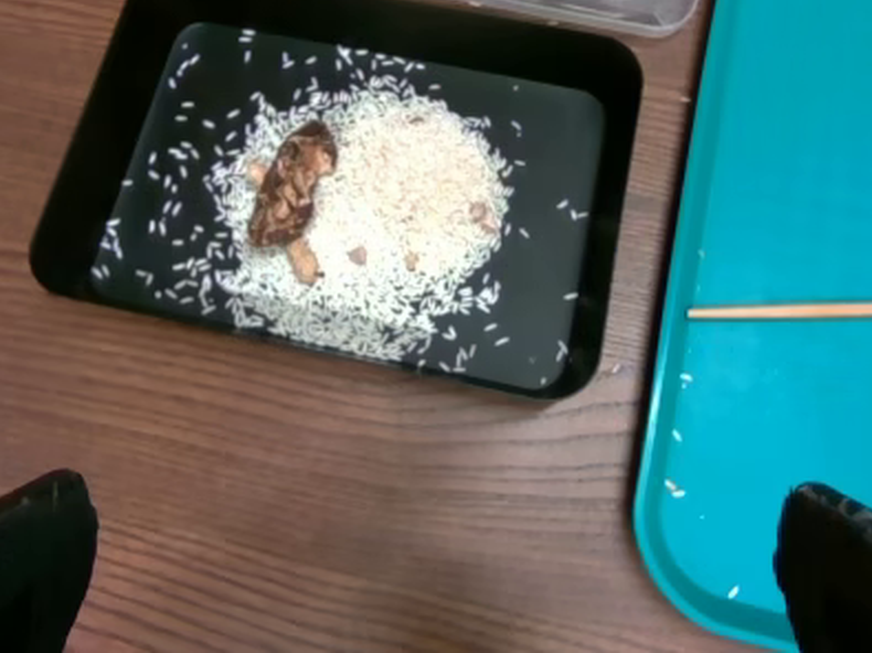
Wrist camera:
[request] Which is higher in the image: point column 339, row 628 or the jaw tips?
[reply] the jaw tips
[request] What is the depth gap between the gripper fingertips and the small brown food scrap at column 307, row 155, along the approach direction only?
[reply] 0.282 metres
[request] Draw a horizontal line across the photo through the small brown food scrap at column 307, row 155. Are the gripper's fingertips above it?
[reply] no
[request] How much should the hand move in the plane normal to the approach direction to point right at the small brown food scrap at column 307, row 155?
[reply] left 0.067 metres, down 0.042 metres
